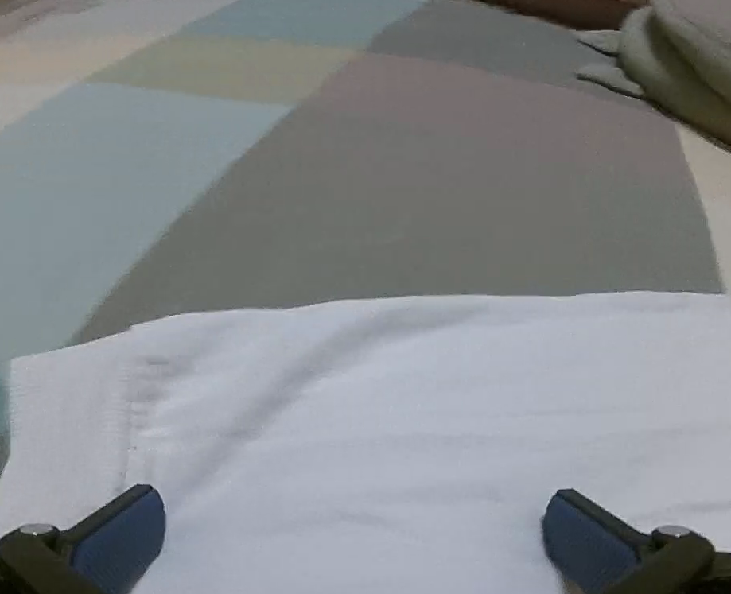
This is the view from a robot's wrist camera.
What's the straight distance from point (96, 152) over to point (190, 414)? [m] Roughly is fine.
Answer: About 0.20 metres, straight-line.
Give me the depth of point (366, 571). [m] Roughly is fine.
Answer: Around 0.13 metres.
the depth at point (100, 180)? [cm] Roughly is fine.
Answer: 27 centimetres or so.
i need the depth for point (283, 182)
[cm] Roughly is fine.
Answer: It's about 27 centimetres away.
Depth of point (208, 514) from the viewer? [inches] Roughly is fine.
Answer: Somewhere near 5 inches.
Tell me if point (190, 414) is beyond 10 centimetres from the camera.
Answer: yes
